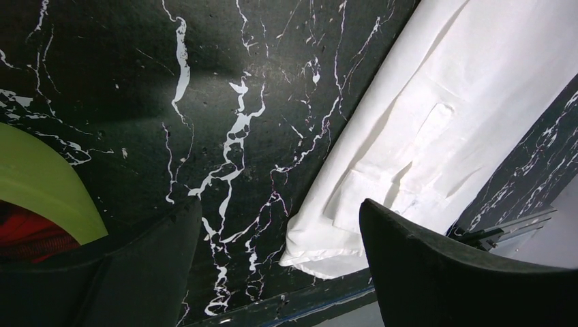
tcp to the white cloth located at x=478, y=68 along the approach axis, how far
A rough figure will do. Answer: 15 cm.
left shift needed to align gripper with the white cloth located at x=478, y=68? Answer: No.
